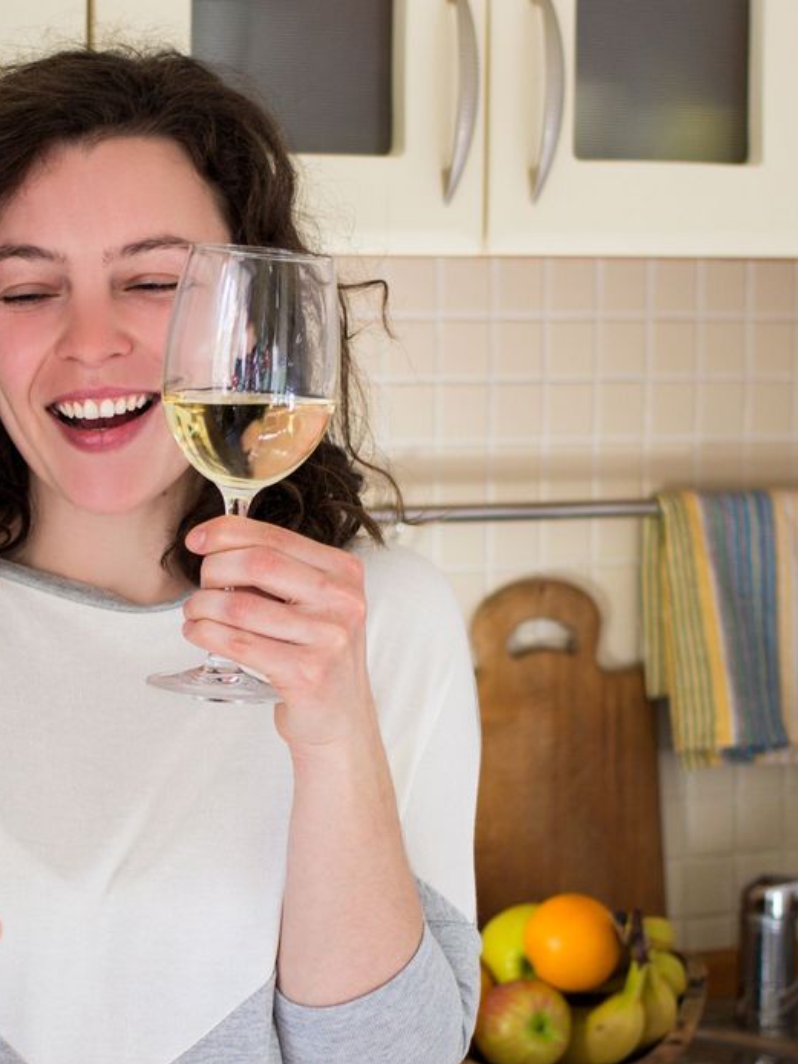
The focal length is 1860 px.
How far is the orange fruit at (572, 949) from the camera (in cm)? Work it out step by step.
Edges: (572, 893), (572, 994)
Actual span ~ 9.2 cm
Apparent span = 994 - 893 = 101 px
Distance = focal length * actual span / apparent span = 1860 * 9.2 / 101 = 169.4 cm
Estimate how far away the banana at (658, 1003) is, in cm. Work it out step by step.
Edges: (650, 968), (649, 1047)
Actual span ~ 7.4 cm
Apparent span = sqrt((650 - 649)**2 + (1047 - 968)**2) = 79 px
Distance = focal length * actual span / apparent span = 1860 * 7.4 / 79 = 174.2 cm
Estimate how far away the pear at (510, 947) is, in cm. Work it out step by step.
Edges: (512, 905), (501, 983)
Actual span ~ 7.5 cm
Apparent span = sqrt((512 - 501)**2 + (983 - 905)**2) = 79 px
Distance = focal length * actual span / apparent span = 1860 * 7.5 / 79 = 176.6 cm
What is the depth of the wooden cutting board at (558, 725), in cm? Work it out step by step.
Edges: (565, 578), (571, 892)
Actual span ~ 34.0 cm
Apparent span = sqrt((571 - 565)**2 + (892 - 578)**2) = 314 px
Distance = focal length * actual span / apparent span = 1860 * 34.0 / 314 = 201.4 cm
